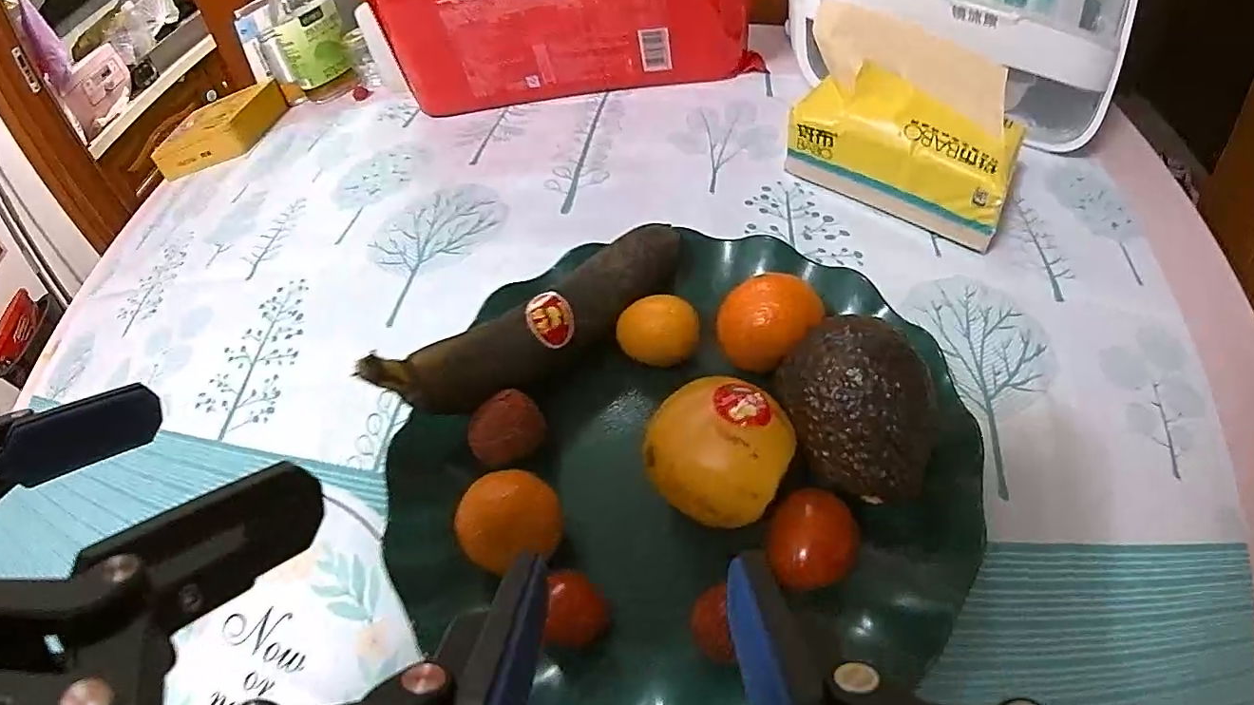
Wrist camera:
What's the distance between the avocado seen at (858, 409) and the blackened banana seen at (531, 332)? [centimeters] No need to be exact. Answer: About 13 cm.
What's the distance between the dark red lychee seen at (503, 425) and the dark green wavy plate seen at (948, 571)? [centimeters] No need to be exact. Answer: About 18 cm.
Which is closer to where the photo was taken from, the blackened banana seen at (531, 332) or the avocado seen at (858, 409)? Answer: The avocado is in front.
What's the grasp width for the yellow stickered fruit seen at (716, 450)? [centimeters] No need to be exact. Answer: Maybe 5 cm.
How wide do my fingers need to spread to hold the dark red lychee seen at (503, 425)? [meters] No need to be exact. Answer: Around 0.03 m across.
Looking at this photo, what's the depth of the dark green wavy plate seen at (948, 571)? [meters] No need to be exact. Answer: 0.18 m, roughly.
